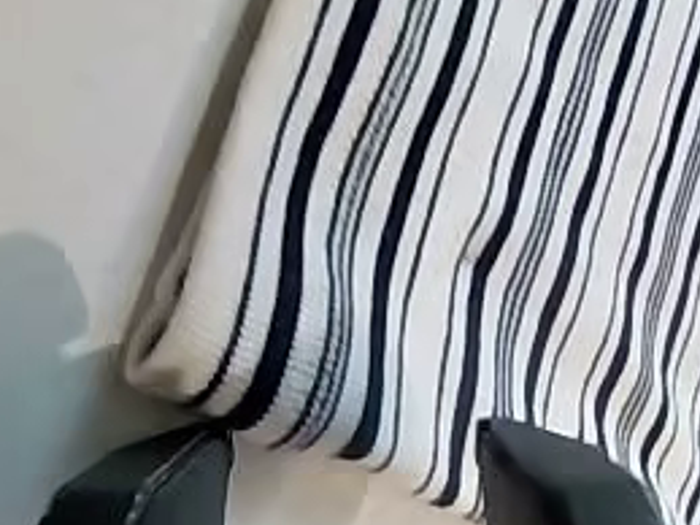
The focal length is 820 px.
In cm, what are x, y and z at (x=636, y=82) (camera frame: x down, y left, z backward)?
(-3.2, -5.3, -15.7)

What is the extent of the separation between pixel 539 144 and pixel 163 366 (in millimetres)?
75

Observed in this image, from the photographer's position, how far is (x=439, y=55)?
0.402 feet

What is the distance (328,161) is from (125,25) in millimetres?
28

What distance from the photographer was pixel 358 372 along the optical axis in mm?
103

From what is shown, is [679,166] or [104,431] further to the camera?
[679,166]

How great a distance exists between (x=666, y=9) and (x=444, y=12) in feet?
0.203

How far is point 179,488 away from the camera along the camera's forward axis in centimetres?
7.3

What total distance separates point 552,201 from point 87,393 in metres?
0.083

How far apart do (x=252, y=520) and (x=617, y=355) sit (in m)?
0.078

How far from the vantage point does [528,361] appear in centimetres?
13.0

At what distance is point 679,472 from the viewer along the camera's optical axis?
0.161 m

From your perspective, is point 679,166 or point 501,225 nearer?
point 501,225

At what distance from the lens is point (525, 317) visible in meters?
0.131

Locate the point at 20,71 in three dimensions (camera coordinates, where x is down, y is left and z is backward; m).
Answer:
(-0.020, 0.035, -0.093)

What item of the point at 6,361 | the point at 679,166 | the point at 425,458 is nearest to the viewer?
the point at 6,361

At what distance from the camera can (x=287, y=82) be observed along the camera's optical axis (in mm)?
108

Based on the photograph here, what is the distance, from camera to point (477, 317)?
0.401 feet

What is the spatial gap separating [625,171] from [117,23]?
0.311 feet

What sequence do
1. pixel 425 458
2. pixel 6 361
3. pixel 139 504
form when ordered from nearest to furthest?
pixel 139 504 < pixel 6 361 < pixel 425 458

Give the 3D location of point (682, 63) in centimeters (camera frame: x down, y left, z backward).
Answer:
(-3.8, -6.5, -16.8)

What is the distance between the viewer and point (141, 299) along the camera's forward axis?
0.098 m
